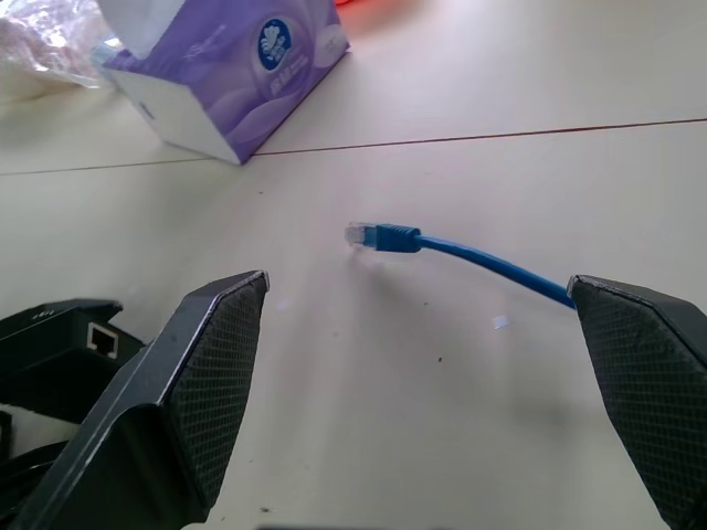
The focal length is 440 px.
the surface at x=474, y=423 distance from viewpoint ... 13.8 centimeters.
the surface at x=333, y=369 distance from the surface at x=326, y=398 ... 1.1 centimeters.
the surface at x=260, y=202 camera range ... 24.1 centimeters.
